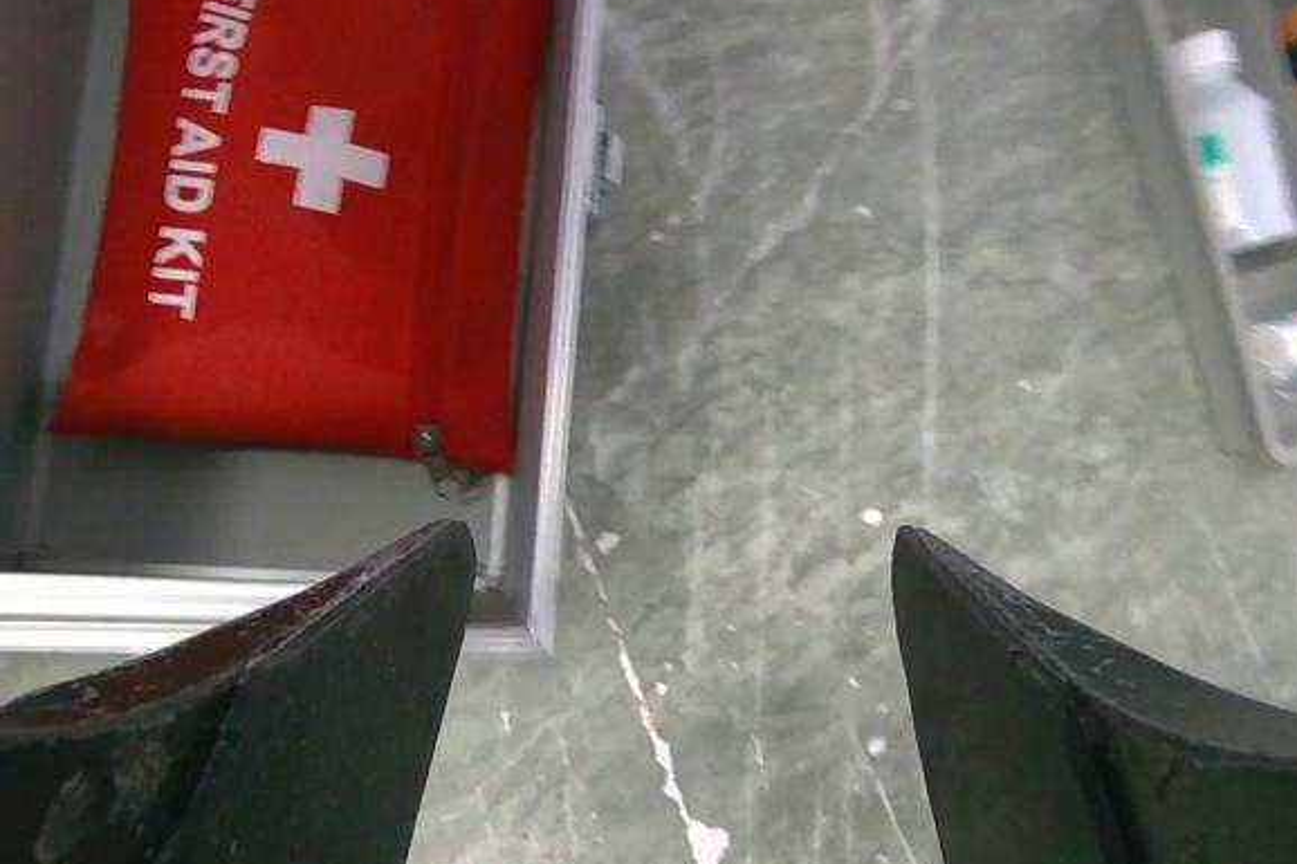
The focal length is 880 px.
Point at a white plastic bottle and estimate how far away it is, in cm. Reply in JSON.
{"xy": [1235, 140], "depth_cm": 38.9}
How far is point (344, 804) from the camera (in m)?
0.10
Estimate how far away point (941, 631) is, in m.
0.12
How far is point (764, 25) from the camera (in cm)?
37.0
